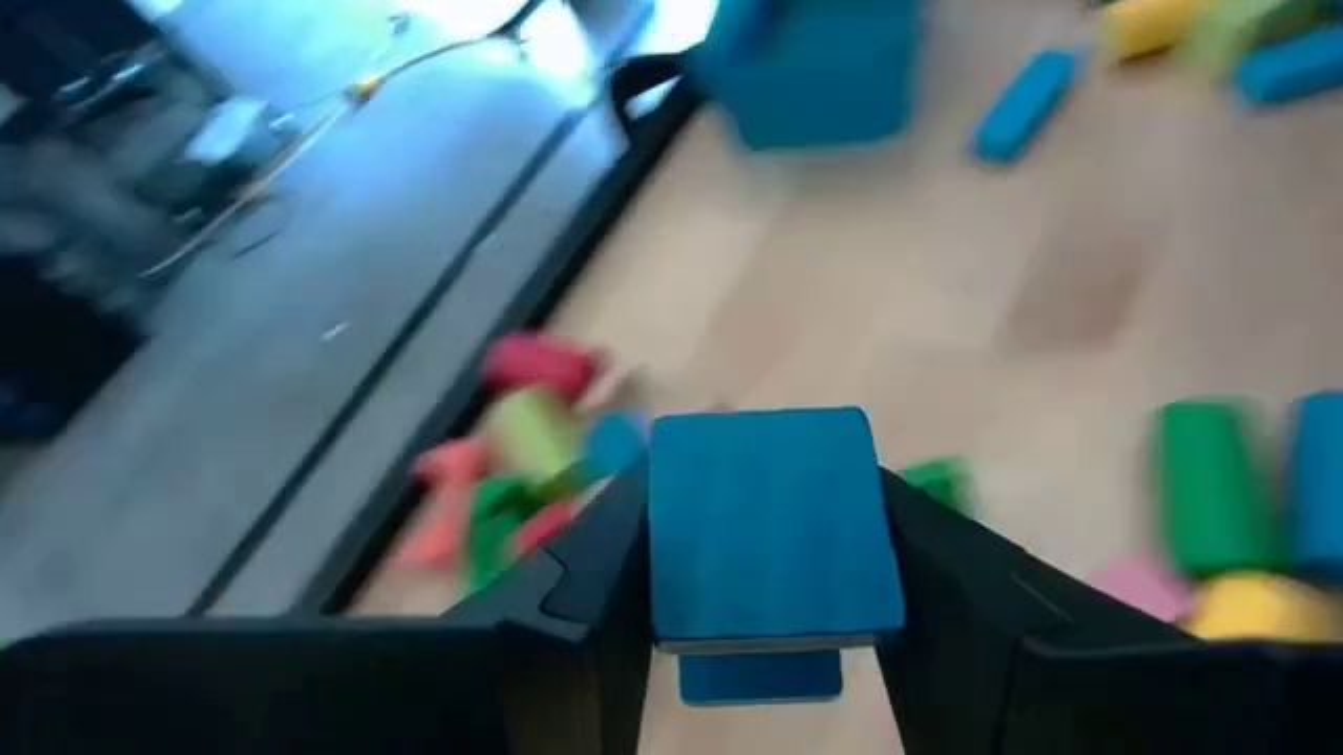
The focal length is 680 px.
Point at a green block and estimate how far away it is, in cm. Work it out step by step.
Pixel: (534, 433)
Edge pixels: (505, 464), (576, 424)
Span in the image = sqrt((576 - 505)^2 + (464 - 424)^2) = 81 px
Physical span: about 4.0 cm
Depth = focal length * physical span / span in the image = 680 * 4.0 / 81 = 33.6 cm
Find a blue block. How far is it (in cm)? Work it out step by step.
Pixel: (777, 577)
Edge pixels: (770, 412), (779, 649)
Span in the image = sqrt((779 - 770)^2 + (649 - 412)^2) = 237 px
Physical span: about 3.0 cm
Depth = focal length * physical span / span in the image = 680 * 3.0 / 237 = 8.6 cm
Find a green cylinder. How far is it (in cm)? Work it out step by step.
Pixel: (1220, 516)
Edge pixels: (1208, 400), (1225, 572)
Span in the image = sqrt((1225 - 1208)^2 + (572 - 400)^2) = 173 px
Physical span: about 6.0 cm
Depth = focal length * physical span / span in the image = 680 * 6.0 / 173 = 23.6 cm
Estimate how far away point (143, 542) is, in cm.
176.4
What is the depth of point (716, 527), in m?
0.082
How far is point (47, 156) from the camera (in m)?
2.727
